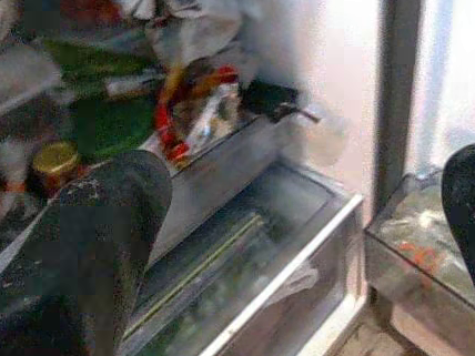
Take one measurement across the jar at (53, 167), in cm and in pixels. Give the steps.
Physical span ~ 3.8 cm
Edge pixels: (39, 176), (77, 154)
Span in pixels = sqrt((77 - 39)**2 + (176 - 154)**2) = 44 px
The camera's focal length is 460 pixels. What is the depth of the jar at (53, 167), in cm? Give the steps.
Distance = focal length * physical span / span in pixels = 460 * 3.8 / 44 = 39.7 cm
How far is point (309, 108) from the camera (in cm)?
56.0
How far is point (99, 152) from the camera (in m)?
0.452
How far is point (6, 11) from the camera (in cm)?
47.2
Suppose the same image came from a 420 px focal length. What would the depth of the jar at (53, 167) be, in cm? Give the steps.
Distance = focal length * physical span / span in pixels = 420 * 3.8 / 44 = 36.3 cm
